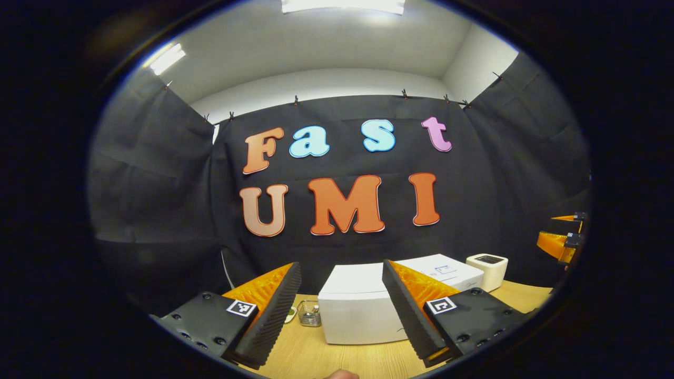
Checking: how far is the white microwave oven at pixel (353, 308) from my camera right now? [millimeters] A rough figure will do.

Approx. 305 mm.

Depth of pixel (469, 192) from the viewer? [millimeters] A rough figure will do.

Approx. 704 mm.

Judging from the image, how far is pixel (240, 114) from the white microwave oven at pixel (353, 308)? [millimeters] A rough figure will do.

Approx. 1613 mm.

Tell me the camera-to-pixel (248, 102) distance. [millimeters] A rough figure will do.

Approx. 1627 mm.

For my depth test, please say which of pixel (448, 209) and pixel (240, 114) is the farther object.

Pixel (240, 114).

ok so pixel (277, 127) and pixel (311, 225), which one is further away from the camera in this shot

Pixel (277, 127).

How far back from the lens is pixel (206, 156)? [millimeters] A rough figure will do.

Approx. 881 mm.

